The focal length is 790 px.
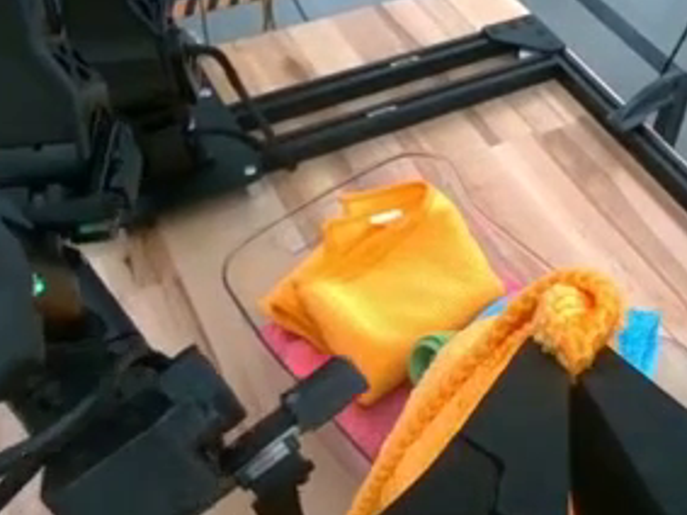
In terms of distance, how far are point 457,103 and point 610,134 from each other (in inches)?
5.63

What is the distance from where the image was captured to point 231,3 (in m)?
2.10

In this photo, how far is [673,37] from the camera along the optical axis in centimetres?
212.9

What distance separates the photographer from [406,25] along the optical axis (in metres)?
0.80

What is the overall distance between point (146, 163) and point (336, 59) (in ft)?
0.75

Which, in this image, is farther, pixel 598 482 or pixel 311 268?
pixel 311 268

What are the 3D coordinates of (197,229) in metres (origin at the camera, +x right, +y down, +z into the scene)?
(-0.108, -0.022, 0.644)

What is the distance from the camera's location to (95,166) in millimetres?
355

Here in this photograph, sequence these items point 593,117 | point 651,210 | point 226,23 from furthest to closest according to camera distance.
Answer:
point 226,23 > point 593,117 > point 651,210

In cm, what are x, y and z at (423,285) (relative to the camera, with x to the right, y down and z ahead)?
(4.9, 1.7, 47.4)

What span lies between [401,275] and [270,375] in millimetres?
131

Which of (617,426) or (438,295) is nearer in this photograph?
(617,426)

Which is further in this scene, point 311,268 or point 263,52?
point 263,52

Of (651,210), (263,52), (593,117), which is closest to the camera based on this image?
(651,210)

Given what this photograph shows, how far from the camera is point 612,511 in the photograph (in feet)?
0.25

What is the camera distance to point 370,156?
0.69 metres

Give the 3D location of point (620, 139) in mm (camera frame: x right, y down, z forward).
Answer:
(248, -106, 678)

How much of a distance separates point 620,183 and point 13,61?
1.560 ft

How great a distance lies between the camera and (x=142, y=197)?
644 mm

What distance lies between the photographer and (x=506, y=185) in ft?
2.15

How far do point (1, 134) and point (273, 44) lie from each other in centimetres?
46.8

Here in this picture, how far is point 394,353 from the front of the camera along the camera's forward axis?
1.498ft

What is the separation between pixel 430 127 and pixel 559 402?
0.64m
